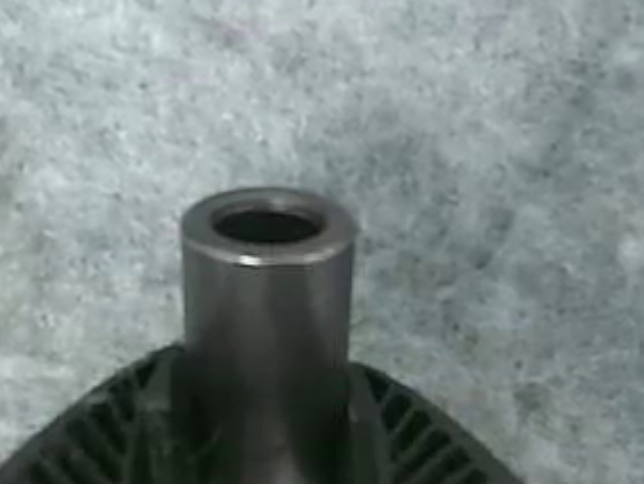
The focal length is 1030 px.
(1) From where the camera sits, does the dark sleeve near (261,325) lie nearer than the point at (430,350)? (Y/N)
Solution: Y
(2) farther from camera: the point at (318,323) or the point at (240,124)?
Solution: the point at (240,124)
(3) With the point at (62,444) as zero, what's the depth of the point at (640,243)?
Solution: 40 millimeters
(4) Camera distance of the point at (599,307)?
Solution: 148 millimeters
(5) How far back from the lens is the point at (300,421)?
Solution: 119 millimeters
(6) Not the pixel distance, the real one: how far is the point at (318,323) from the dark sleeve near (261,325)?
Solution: 7 millimeters
